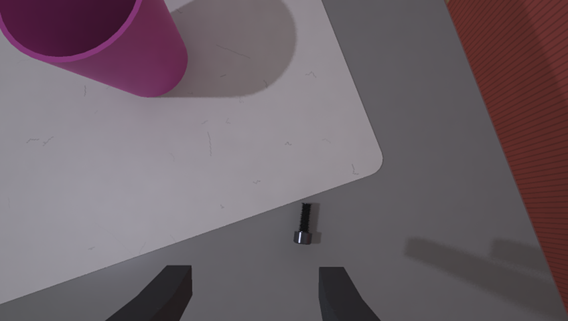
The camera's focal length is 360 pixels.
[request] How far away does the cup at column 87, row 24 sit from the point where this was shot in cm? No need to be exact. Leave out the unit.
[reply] 25
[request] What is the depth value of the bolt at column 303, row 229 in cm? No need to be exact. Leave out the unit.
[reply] 25
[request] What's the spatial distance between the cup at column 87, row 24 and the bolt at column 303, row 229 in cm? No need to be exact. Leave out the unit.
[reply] 20
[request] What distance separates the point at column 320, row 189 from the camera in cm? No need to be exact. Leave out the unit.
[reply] 26
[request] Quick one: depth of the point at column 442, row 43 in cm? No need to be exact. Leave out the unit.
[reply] 27
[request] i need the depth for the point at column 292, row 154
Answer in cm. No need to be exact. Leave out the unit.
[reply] 26
